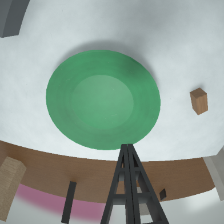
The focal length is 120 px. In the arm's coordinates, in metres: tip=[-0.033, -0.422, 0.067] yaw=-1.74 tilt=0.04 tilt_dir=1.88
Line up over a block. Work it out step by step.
Block: pixel (199, 101)
Going straight down, the gripper lands at: (123, 96)
Gap right in the picture ≈ 0.126 m
Gap up in the picture ≈ 0.006 m, ignoring height (the point only appears below the landing spot because of the viewpoint)
Picture right, in the arm's axes = (cos(yaw), sin(yaw)) = (cos(-1.74), sin(-1.74)) = (-0.168, -0.986)
Picture up, in the arm's axes = (-sin(yaw), cos(yaw)) = (0.986, -0.168)
Move = gap right × picture right + gap up × picture up = 0.126 × (-0.168, -0.986) + 0.006 × (0.986, -0.168) = (-0.015, -0.125) m
Target = tip + move = (-0.033, -0.422) + (-0.015, -0.125) = (-0.048, -0.547) m
Distance to move = √((-0.015)² + (-0.125)²) = 0.126 m
Lined up before moving (within 0.02 m)? 0.126 ≥ 0.02, so no
